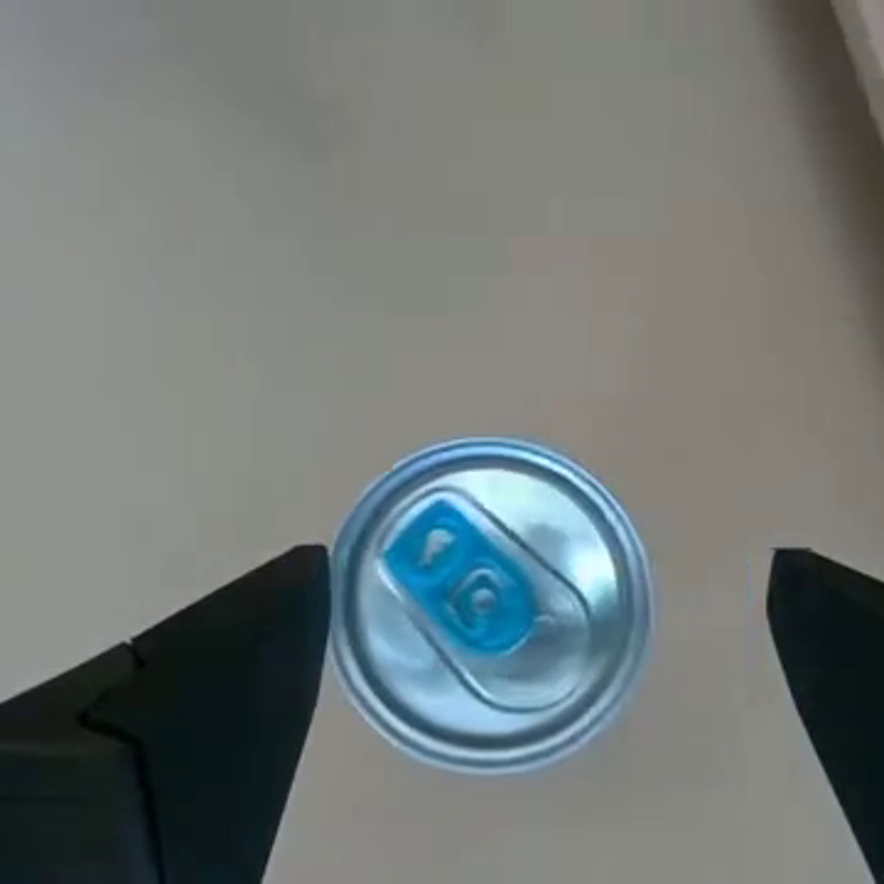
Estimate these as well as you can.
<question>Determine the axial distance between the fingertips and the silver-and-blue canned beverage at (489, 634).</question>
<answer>1.0 centimetres</answer>
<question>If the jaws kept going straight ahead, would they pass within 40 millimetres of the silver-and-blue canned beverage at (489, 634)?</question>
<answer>Yes</answer>
